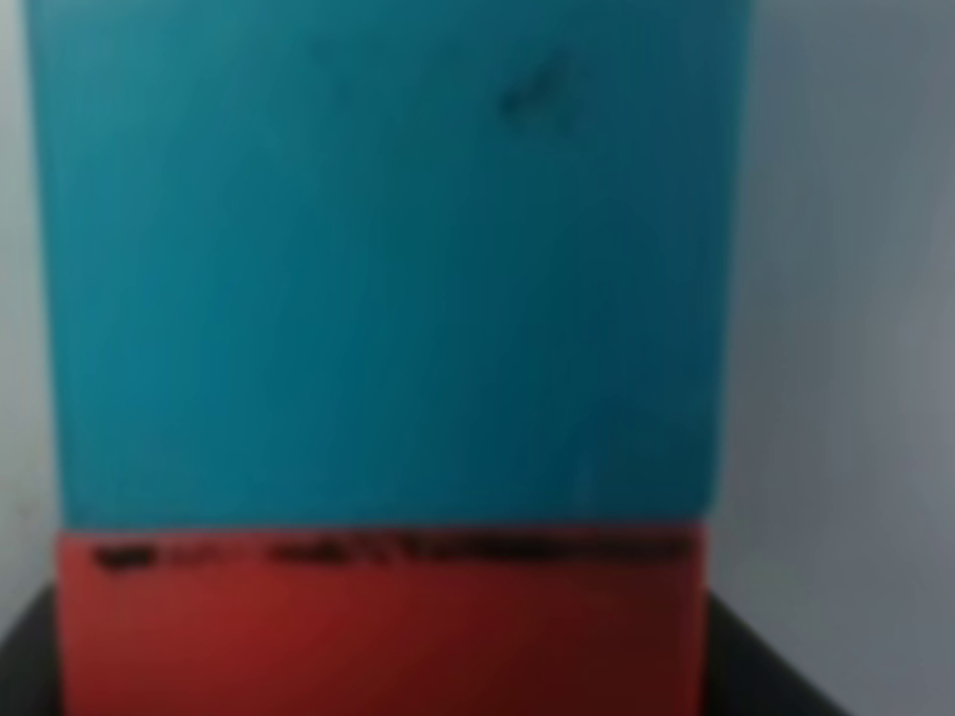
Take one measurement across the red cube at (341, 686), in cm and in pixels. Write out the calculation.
Actual size ≈ 4.3 cm
Edge pixels: (62, 686), (700, 686)
Size in the image = 700 - 62 = 638 px
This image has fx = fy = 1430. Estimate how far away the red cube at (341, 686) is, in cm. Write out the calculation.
Distance = focal length · actual size / size in the image = 1430 · 4.3 / 638 = 9.6 cm
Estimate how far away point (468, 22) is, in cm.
8.3
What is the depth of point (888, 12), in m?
0.122
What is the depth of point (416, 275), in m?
0.087
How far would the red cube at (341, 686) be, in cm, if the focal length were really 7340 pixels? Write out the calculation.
Distance = focal length · actual size / size in the image = 7340 · 4.3 / 638 = 49.5 cm
